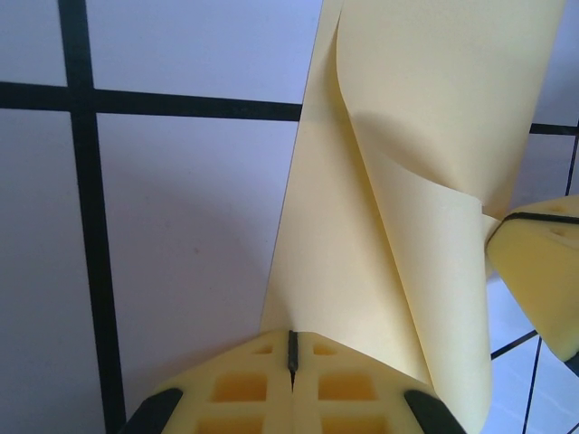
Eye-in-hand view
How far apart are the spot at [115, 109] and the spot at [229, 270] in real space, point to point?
1.6 in
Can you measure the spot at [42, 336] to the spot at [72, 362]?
0.3 in
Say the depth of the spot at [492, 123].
5.0 in
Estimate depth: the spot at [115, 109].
2.5 in
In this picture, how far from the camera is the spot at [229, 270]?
3.2 in
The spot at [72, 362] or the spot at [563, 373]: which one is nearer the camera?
the spot at [72, 362]
